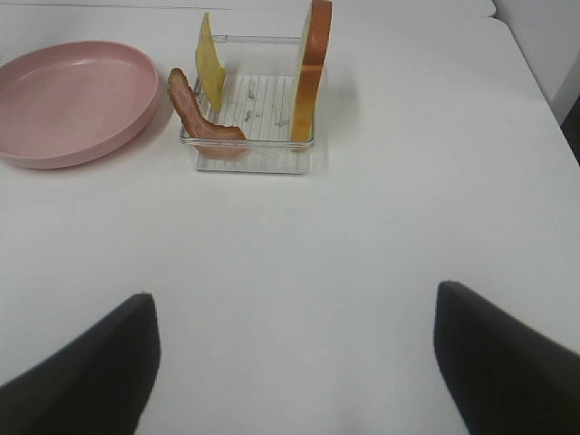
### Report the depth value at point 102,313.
37.5 cm

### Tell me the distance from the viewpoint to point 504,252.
41.3 cm

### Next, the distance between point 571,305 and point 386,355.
16.4 cm

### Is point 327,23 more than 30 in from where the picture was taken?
no

